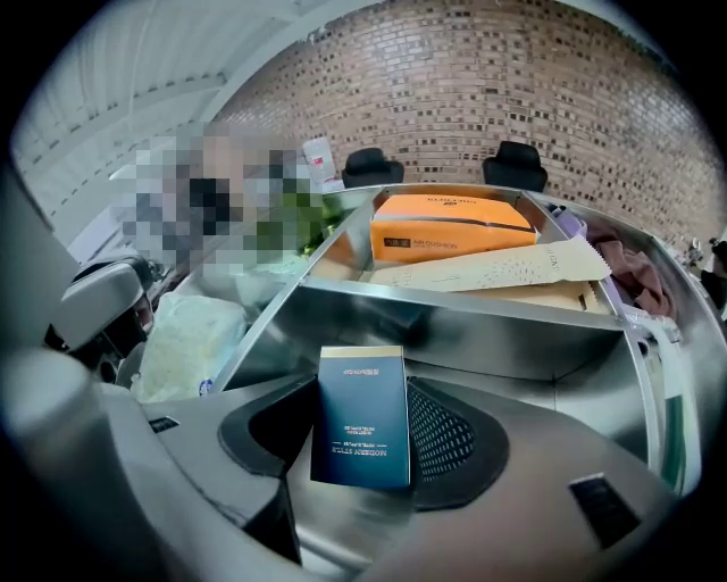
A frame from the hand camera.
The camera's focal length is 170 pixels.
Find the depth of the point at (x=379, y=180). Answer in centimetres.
Around 131.0cm.

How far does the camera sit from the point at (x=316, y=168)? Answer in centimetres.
It's about 185.4cm away.

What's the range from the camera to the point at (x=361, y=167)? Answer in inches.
It's roughly 51.4in from the lens.

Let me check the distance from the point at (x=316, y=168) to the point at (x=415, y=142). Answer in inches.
Estimated: 47.8in.

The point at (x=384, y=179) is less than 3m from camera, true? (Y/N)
Y

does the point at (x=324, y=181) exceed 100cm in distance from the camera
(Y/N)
Y

